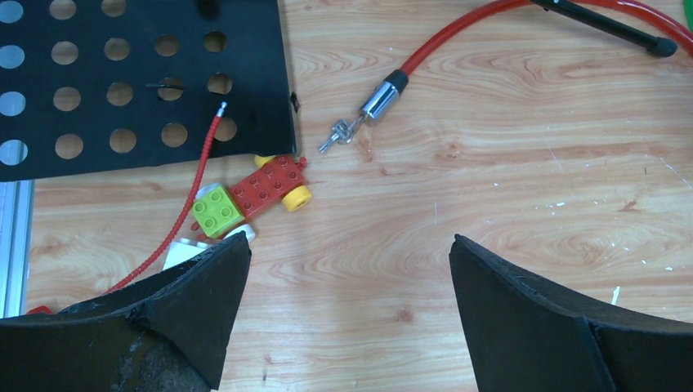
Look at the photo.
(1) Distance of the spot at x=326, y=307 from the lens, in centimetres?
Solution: 33.1 cm
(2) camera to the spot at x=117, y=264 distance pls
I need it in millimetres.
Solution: 327 mm
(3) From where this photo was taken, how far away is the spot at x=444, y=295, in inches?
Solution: 13.3 in
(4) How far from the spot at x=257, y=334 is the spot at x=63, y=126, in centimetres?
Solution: 24.7 cm
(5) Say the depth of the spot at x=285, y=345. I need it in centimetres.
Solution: 32.3 cm
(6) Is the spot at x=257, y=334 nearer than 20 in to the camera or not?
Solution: yes
